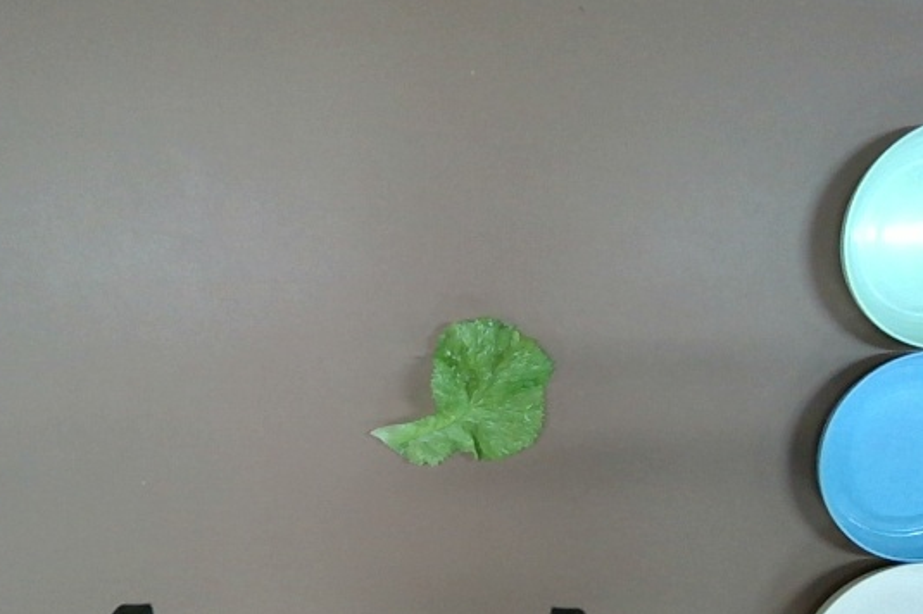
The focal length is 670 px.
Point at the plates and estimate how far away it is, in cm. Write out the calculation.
Position in the image: (892, 459)
Endpoints: (879, 368), (879, 554)
Apparent size = 554 - 368 = 186 px
Actual size ≈ 17.6 cm
Distance from the camera = focal length × actual size / apparent size = 670 × 17.6 / 186 = 63.4 cm
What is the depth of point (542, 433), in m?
0.619
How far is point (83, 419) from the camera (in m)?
0.611
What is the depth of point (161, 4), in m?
0.561
